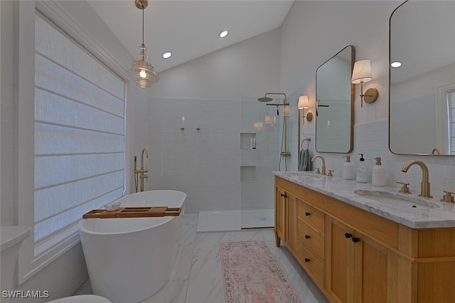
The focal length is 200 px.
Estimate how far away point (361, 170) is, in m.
1.691
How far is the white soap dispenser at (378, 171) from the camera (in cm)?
152.6
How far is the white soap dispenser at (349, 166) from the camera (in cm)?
188.7
